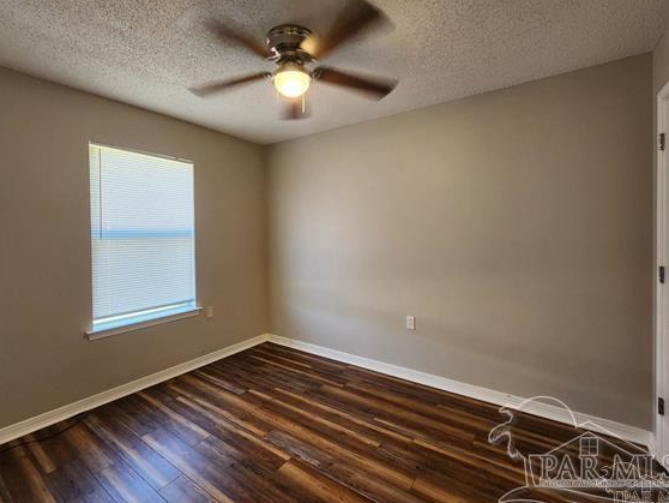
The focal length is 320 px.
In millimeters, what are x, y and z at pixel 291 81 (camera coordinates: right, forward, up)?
(-222, 1573, 874)

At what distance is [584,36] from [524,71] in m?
0.39

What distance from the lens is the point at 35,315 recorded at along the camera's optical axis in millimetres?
2088

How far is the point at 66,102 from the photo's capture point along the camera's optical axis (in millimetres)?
2175

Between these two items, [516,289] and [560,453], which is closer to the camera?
[560,453]

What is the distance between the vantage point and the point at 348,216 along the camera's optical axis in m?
3.25

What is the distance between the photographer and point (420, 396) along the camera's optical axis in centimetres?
265

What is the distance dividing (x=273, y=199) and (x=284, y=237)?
0.49 meters

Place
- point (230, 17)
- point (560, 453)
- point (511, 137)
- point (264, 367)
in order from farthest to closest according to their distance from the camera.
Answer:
point (264, 367), point (511, 137), point (560, 453), point (230, 17)

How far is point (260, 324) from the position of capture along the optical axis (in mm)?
3914

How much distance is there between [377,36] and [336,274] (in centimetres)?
221

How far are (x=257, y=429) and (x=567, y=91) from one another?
3134 mm

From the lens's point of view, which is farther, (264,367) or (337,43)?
(264,367)

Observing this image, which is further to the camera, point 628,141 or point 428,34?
point 628,141

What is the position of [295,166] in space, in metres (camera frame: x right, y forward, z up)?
(-0.46, 3.61, 0.99)

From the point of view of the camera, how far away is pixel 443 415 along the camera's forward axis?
2.37m

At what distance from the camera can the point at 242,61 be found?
1940 millimetres

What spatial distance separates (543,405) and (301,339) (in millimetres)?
2295

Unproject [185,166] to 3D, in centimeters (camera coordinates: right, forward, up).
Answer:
(-149, 304, 85)

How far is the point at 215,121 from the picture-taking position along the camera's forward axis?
9.78 feet

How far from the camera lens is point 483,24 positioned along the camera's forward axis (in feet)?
5.46

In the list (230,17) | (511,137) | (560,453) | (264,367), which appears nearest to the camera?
(230,17)

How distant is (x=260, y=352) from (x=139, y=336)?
128 centimetres
